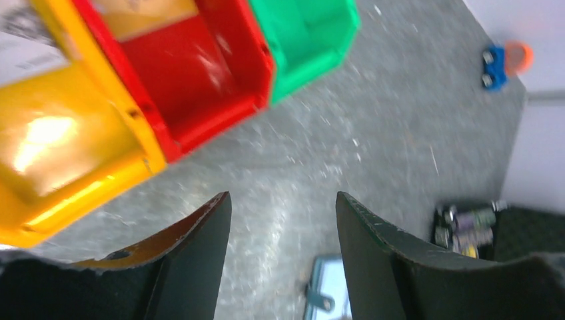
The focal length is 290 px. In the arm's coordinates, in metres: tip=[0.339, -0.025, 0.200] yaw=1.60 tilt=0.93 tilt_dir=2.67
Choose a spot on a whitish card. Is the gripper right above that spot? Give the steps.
Whitish card: pixel (26, 41)
Going straight down, the gripper lands at: (188, 163)
Gap right in the picture: about -0.120 m
Gap up in the picture: about 0.103 m
Picture right, in the arm's axes = (cos(yaw), sin(yaw)) = (cos(1.60), sin(1.60)) = (-0.029, 1.000)
Picture up, in the arm's axes = (-sin(yaw), cos(yaw)) = (-1.000, -0.029)
Move = gap right * picture right + gap up * picture up = -0.120 * (-0.029, 1.000) + 0.103 * (-1.000, -0.029) = (-0.100, -0.123) m
Goal = tip + move = (0.339, -0.025) + (-0.100, -0.123) = (0.239, -0.148) m
Distance to move = sqrt((-0.100)^2 + (-0.123)^2) = 0.159 m
Lined up (within 0.02 m)? 0.159 >= 0.02, so no
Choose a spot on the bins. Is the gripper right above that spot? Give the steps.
Bins: pixel (216, 83)
Going straight down, the gripper lands at: (188, 163)
Gap right in the picture: about 0.031 m
Gap up in the picture: about 0.085 m
Picture right, in the arm's axes = (cos(yaw), sin(yaw)) = (cos(1.60), sin(1.60)) = (-0.029, 1.000)
Picture up, in the arm's axes = (-sin(yaw), cos(yaw)) = (-1.000, -0.029)
Move = gap right * picture right + gap up * picture up = 0.031 * (-0.029, 1.000) + 0.085 * (-1.000, -0.029) = (-0.086, 0.029) m
Goal = tip + move = (0.339, -0.025) + (-0.086, 0.029) = (0.253, 0.004) m
Distance to move = sqrt((-0.086)^2 + 0.029^2) = 0.091 m
Lined up (within 0.02 m)? 0.091 >= 0.02, so no
